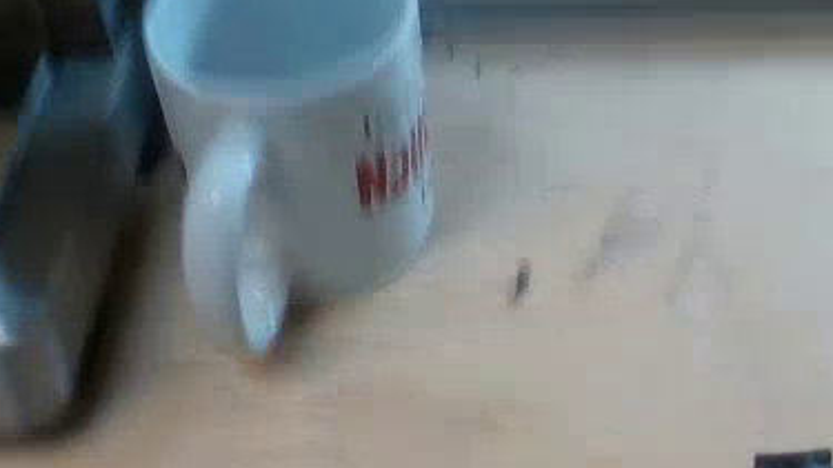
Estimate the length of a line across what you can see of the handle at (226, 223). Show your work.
Real span: about 6.3 cm
Opposite edges: (212, 141), (249, 351)
Span in the image = sqrt((249 - 212)^2 + (351 - 141)^2) = 213 px
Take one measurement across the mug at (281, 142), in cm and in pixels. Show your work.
Real span: about 7.6 cm
Opposite edges: (183, 159), (426, 118)
Span in the image = sqrt((426 - 183)^2 + (159 - 118)^2) = 246 px
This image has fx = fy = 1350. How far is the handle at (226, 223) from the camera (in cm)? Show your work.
Distance = focal length * real span / span in the image = 1350 * 6.3 / 213 = 39.9 cm
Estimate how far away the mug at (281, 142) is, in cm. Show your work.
Distance = focal length * real span / span in the image = 1350 * 7.6 / 246 = 41.7 cm
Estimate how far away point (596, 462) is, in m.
0.39
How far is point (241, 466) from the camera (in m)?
0.41
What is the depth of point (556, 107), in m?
0.49
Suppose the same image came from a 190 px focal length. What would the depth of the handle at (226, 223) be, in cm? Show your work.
Distance = focal length * real span / span in the image = 190 * 6.3 / 213 = 5.6 cm
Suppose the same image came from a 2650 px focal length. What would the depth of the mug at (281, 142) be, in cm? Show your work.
Distance = focal length * real span / span in the image = 2650 * 7.6 / 246 = 81.9 cm
